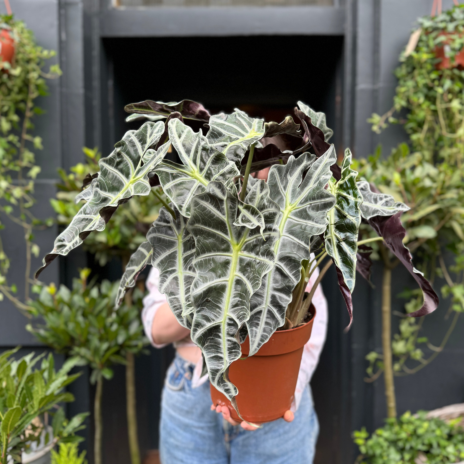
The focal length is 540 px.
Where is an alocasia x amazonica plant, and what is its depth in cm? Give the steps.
Location: (238, 220)
Edge pixels: (87, 183), (435, 295)
Apparent size = sqrt((435 - 87)**2 + (295 - 183)**2) = 366 px
True size ~ 67.0 cm
Depth = focal length * true size / apparent size = 540 * 67.0 / 366 = 98.9 cm
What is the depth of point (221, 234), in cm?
98.2
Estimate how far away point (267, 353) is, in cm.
112.0
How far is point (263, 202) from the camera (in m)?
0.999
